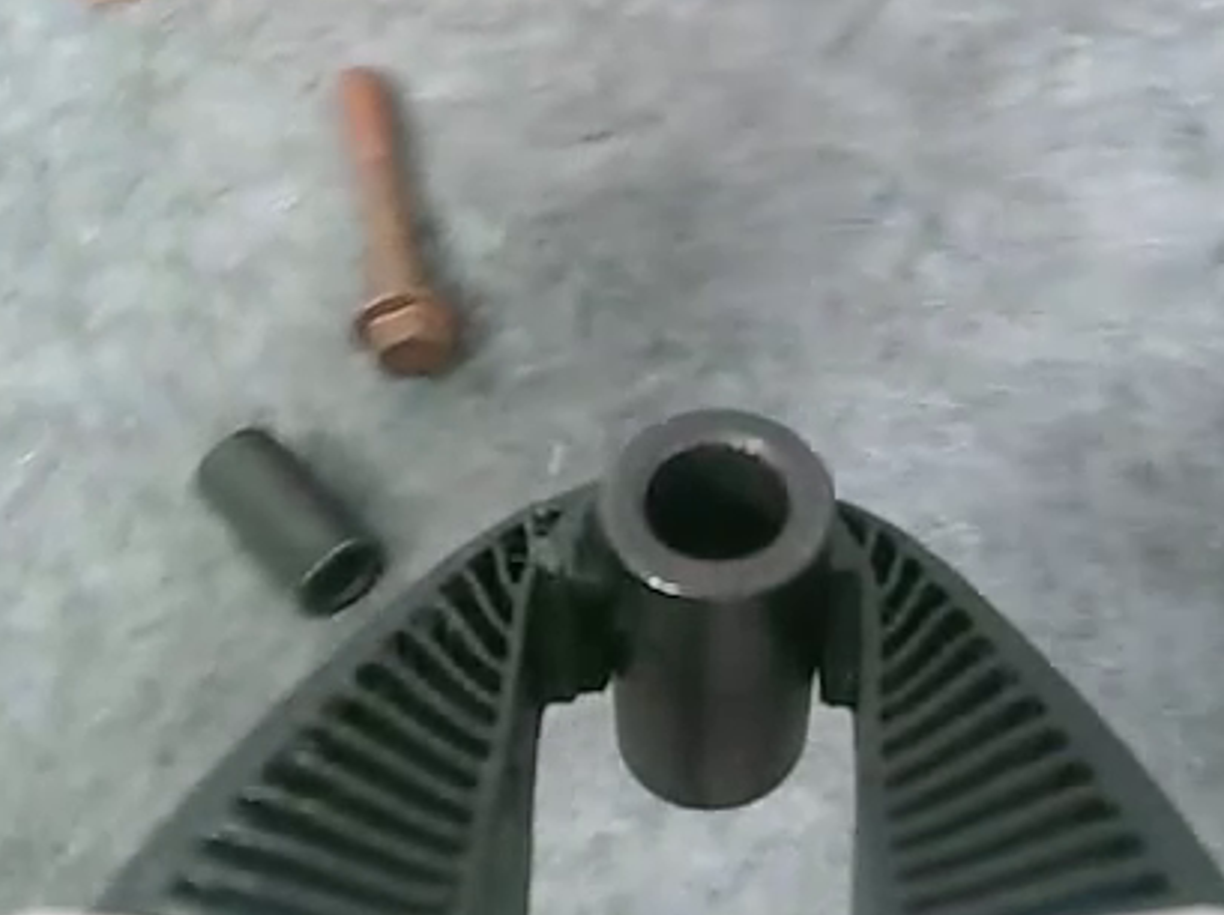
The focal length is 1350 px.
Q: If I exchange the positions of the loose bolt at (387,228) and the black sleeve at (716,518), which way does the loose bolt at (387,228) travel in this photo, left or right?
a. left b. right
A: b
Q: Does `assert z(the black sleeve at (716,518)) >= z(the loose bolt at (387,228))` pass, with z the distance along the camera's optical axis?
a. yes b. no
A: b
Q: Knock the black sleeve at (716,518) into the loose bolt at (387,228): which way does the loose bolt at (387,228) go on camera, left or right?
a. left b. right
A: a
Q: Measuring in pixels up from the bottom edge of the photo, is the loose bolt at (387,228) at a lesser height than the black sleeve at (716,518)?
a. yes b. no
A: b
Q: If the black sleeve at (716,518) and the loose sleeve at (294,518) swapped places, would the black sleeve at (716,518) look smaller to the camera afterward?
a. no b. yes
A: b
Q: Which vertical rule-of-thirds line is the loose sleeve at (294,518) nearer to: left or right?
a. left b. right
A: a
